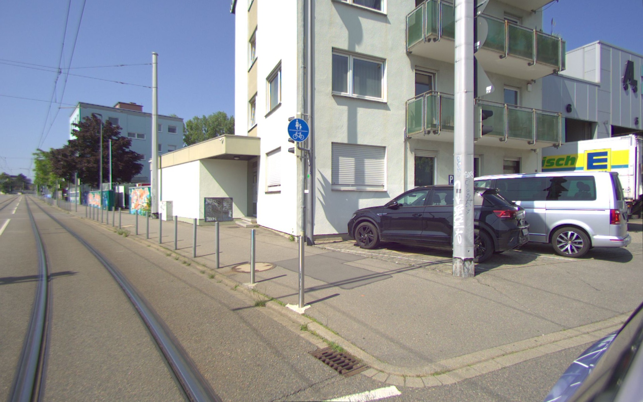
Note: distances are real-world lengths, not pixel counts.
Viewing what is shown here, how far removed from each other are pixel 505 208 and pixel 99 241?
11832 mm

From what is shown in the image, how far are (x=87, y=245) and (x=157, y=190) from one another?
9.88m

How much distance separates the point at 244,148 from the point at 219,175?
9.31 ft

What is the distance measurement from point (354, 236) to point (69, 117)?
66.4m

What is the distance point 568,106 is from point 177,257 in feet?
56.0

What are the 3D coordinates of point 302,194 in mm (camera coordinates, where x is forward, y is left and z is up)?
(9452, 427, 83)

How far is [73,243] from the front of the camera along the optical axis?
1055cm

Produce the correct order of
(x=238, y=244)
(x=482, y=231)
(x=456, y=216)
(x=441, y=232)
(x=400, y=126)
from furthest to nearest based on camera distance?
(x=400, y=126)
(x=238, y=244)
(x=441, y=232)
(x=482, y=231)
(x=456, y=216)

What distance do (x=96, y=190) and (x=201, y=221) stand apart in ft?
110

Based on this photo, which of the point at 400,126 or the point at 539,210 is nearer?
the point at 539,210

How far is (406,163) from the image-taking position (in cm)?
1107

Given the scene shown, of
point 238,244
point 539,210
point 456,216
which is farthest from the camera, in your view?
point 238,244

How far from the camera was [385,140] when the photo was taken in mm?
10707

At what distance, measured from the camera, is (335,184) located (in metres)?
10.2

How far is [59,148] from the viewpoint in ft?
131

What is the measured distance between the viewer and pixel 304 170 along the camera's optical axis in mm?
9386

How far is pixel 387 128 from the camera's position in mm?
10731

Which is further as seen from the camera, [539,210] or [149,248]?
[149,248]

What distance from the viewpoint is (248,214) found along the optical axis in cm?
1569

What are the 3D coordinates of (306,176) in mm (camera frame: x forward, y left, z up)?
(9558, 319, 585)

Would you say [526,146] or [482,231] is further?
[526,146]

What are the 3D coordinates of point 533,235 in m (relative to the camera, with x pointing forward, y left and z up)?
(8.10, -5.28, -0.88)

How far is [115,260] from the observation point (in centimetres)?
769
